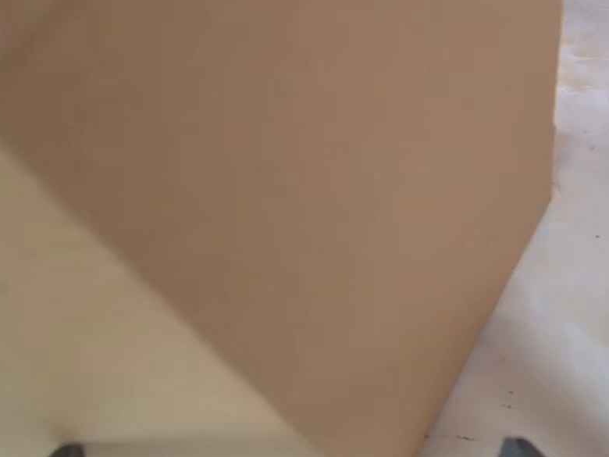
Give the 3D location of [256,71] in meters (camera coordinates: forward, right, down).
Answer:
(0.067, -0.006, -0.019)

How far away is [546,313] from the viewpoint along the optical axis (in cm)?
22.4

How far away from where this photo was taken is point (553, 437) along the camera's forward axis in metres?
0.201

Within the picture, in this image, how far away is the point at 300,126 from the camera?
0.078 meters

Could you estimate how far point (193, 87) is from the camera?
0.060m

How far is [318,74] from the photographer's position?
0.253 feet

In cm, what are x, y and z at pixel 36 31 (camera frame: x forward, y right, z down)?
(4.5, -2.4, -1.7)

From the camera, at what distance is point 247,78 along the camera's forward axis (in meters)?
0.066

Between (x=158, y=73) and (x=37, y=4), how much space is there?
0.56 inches

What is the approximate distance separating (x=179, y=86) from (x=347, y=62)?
33mm

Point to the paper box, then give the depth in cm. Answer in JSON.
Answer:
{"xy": [255, 130], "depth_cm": 7.1}

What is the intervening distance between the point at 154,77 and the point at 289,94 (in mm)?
23

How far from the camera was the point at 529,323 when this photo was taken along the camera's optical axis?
22.4 centimetres

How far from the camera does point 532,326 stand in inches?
8.74

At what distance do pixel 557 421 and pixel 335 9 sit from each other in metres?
0.182
